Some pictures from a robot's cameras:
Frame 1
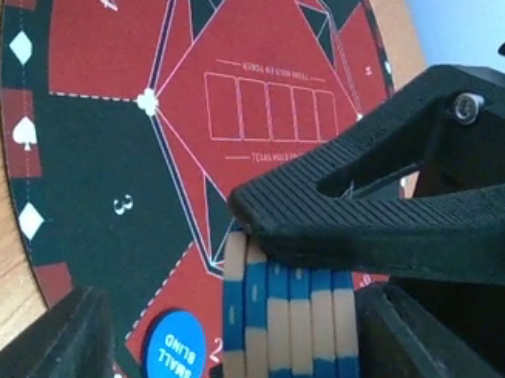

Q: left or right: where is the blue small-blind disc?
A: Left
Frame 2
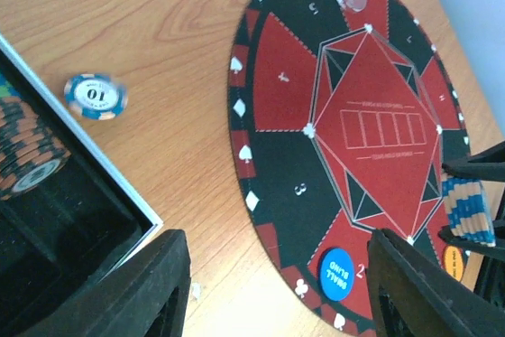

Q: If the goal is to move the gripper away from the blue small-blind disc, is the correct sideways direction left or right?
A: Left
